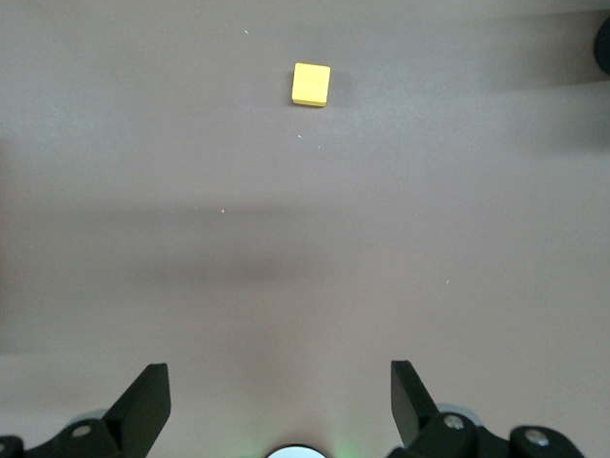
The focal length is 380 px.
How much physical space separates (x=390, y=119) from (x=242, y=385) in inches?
20.65

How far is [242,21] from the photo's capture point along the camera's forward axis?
564mm

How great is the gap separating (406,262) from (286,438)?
398 mm

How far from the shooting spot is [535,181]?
586mm

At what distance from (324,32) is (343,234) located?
0.309 metres

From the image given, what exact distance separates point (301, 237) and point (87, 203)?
365 millimetres

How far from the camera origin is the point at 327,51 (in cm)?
56.6

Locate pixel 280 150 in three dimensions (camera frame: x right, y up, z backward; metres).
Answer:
(-0.039, 0.124, -0.598)

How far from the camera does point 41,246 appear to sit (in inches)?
25.52

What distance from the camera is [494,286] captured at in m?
0.622

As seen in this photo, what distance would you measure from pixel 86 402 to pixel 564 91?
975 millimetres

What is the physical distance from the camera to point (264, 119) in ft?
1.934

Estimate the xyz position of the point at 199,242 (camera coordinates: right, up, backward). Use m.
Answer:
(-0.177, -0.022, -0.633)

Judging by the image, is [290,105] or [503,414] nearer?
[290,105]

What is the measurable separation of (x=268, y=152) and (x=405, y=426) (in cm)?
51.7

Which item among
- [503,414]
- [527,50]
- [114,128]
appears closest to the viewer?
[527,50]

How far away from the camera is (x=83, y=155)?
0.614 m

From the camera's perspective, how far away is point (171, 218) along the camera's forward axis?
2.059 ft

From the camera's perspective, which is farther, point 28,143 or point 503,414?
point 503,414

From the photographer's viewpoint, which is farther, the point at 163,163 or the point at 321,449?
the point at 321,449

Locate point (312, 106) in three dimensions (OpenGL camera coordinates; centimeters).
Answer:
(1.1, 18.9, -58.2)

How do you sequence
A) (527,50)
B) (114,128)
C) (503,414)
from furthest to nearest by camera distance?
(503,414) → (114,128) → (527,50)

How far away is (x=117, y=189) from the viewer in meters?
0.623
